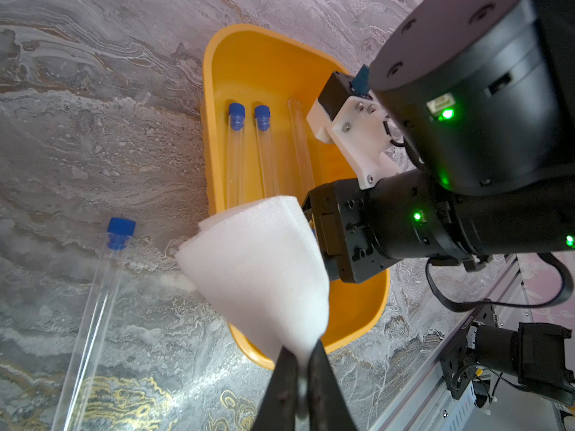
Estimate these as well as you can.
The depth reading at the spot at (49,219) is 17.4 cm.
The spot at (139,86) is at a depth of 20.9 cm.
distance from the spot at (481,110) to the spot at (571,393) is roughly 43.3 cm
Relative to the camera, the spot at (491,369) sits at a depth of 38.3 cm.
